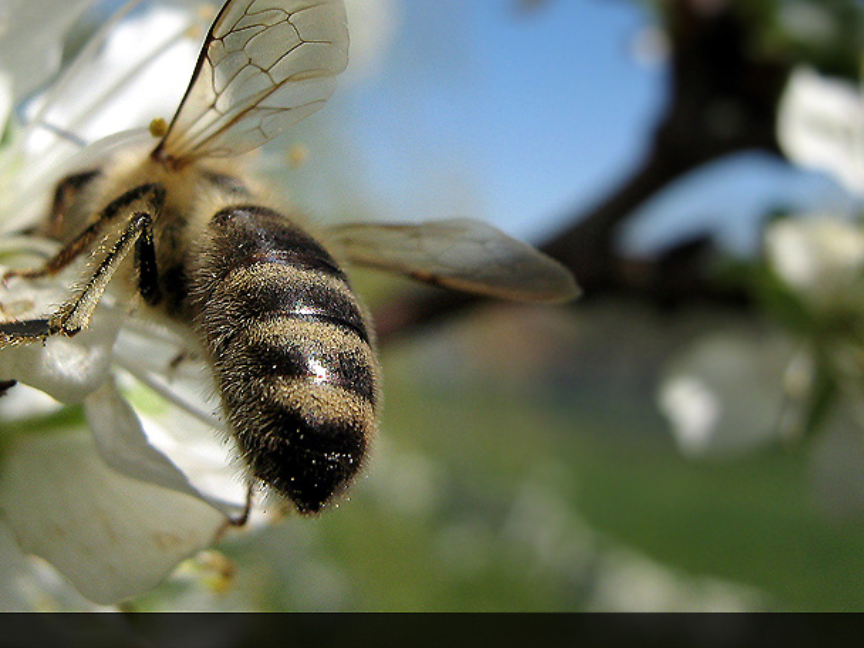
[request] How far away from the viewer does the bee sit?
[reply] It's 0.037 m away.
